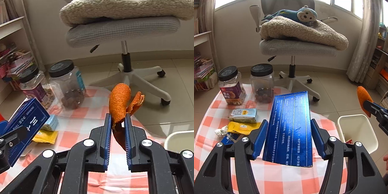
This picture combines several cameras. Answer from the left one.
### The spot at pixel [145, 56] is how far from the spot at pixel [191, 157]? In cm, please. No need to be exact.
126 cm

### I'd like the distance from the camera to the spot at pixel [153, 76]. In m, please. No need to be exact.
0.95 m

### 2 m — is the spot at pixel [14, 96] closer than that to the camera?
yes

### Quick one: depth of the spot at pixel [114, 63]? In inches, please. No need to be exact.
50 in

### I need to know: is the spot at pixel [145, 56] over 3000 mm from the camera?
no

